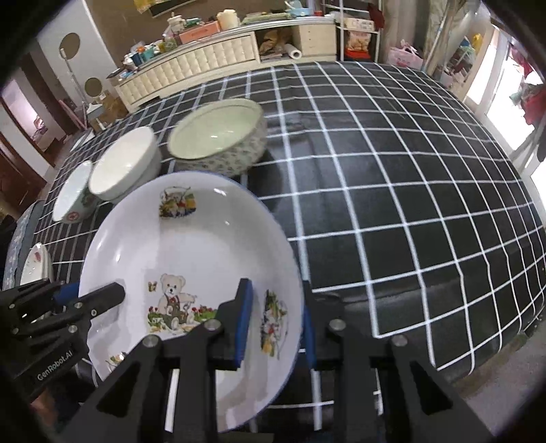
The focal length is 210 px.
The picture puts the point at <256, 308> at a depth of 11.5 cm.
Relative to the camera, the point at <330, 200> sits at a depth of 19.0 cm.
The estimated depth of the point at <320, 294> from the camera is 15.5 cm.
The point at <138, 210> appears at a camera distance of 13.8 cm.
